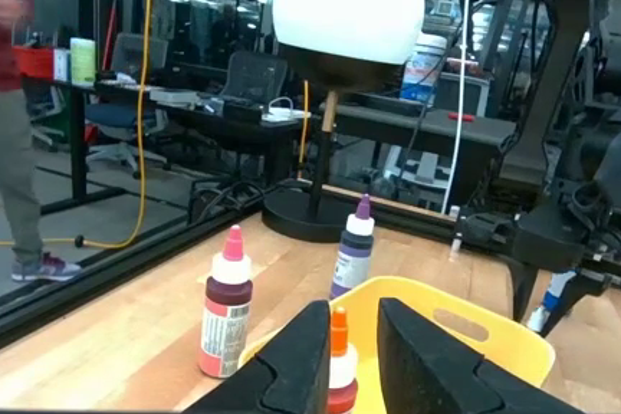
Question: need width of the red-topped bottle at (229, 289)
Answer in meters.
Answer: 0.032 meters

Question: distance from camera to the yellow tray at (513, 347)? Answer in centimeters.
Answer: 34.9 centimeters

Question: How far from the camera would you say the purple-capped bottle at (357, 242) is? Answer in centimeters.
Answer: 47.9 centimeters

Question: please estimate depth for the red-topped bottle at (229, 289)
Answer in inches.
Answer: 13.3 inches

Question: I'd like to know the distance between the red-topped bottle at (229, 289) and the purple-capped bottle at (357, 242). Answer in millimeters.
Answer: 180 millimeters

